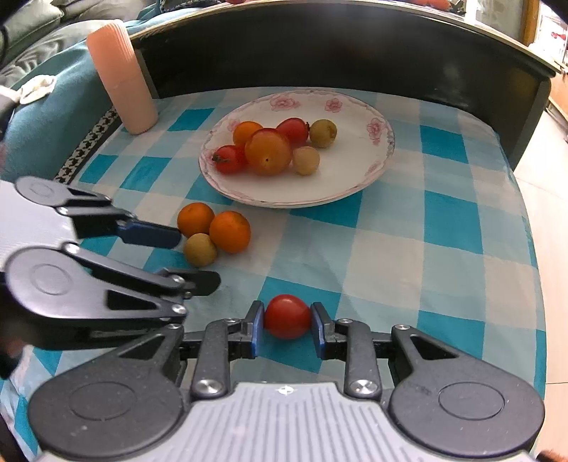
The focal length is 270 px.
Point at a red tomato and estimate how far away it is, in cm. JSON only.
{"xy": [287, 316], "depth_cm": 13.5}
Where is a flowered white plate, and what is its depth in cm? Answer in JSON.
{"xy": [361, 150], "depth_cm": 23.5}
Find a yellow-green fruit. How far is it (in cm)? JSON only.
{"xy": [200, 251], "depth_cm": 19.3}
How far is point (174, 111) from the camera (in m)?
0.361
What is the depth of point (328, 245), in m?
0.201
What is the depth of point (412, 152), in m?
0.241
